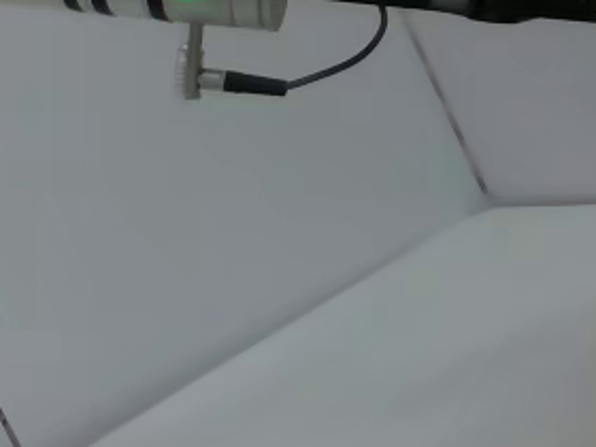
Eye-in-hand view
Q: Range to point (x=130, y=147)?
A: It's roughly 912 millimetres from the lens.
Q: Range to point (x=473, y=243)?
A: It's roughly 943 millimetres from the lens.
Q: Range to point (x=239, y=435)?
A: It's roughly 771 millimetres from the lens.
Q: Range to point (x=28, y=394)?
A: It's roughly 895 millimetres from the lens.
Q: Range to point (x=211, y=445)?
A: It's roughly 776 millimetres from the lens.
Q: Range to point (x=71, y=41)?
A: It's roughly 890 millimetres from the lens.
